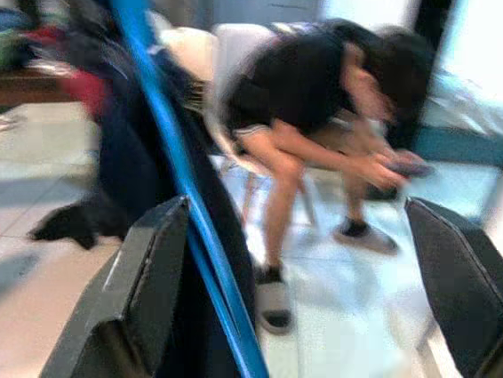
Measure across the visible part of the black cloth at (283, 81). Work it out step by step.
Real size ≈ 21.6 cm
Opposite edges: (278, 42), (289, 124)
Size in the image = √((289 - 278)² + (124 - 42)²) = 83 px
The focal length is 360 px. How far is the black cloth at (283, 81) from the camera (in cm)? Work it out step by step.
Distance from the camera = focal length · real size / size in the image = 360 · 21.6 / 83 = 93.7 cm
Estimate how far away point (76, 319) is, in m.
0.067
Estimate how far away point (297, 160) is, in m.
0.963
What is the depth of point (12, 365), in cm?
87.3
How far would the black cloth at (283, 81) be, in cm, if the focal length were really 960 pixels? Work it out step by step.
Distance from the camera = focal length · real size / size in the image = 960 · 21.6 / 83 = 249.8 cm
